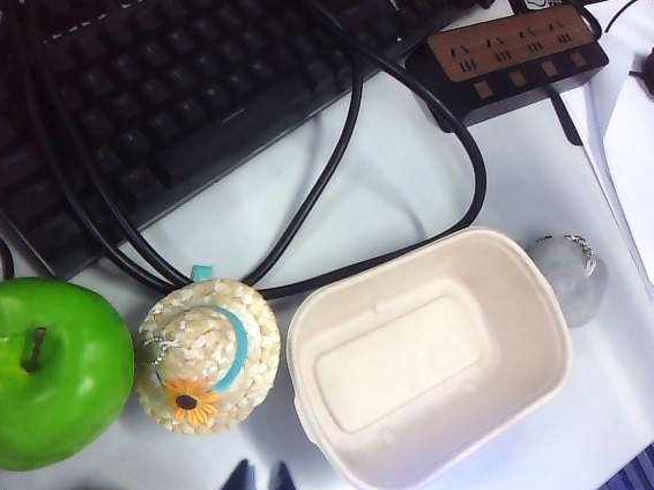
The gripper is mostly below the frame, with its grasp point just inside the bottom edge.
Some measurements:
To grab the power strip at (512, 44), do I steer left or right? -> Right, no doubt.
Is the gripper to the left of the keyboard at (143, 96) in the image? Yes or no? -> No
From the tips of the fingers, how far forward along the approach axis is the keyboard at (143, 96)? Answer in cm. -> About 23.6 centimetres.
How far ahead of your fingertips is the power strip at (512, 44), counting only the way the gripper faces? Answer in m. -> I'd say 0.412 metres.
